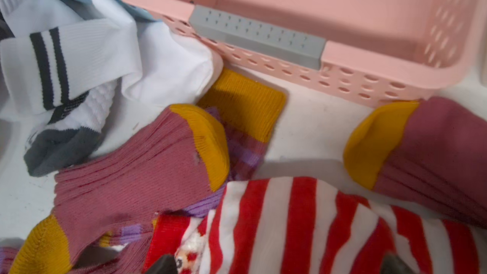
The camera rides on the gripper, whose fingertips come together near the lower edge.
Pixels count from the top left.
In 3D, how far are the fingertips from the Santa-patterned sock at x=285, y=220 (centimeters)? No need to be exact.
Approx. 4cm

